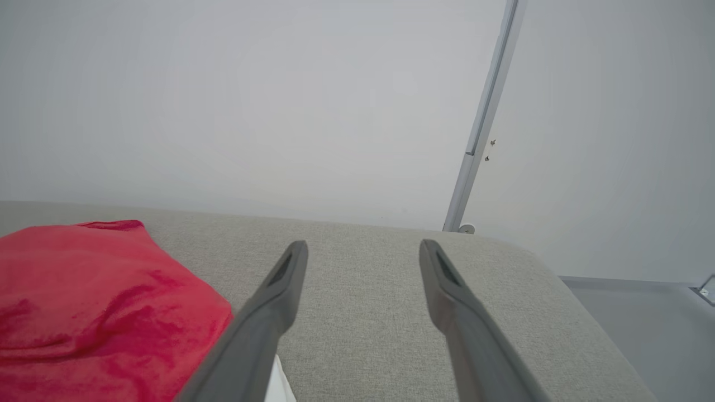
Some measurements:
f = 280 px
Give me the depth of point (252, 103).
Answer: 538 millimeters
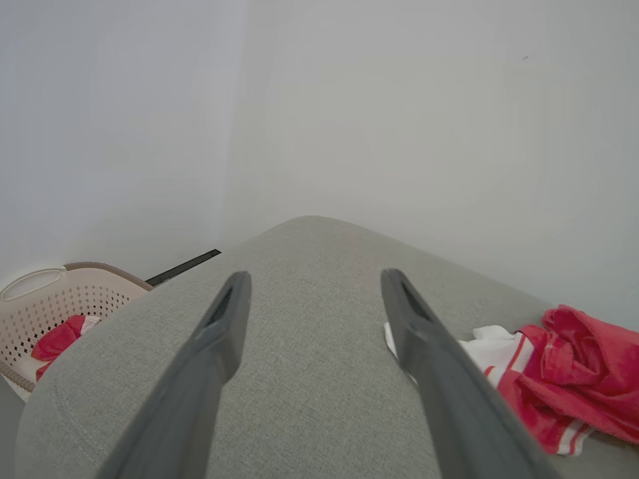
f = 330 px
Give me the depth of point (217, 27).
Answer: 636 millimeters
